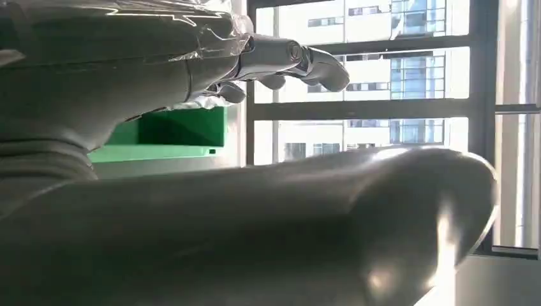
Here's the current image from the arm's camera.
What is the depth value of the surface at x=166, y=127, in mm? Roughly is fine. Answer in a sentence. The distance from the camera to the surface at x=166, y=127 is 452 millimeters.
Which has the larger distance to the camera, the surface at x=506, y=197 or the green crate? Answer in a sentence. Between the surface at x=506, y=197 and the green crate, the object deeper in the scene is the surface at x=506, y=197.
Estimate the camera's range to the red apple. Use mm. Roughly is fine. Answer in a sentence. This photo doesn't show any red apple.
